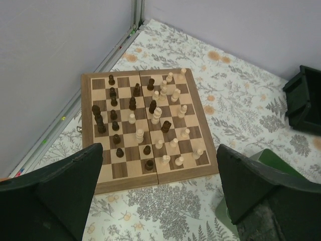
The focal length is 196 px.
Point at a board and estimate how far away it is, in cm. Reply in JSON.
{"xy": [131, 183], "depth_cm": 38.5}
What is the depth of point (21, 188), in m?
0.06
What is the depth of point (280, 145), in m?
0.51
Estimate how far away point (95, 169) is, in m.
0.13
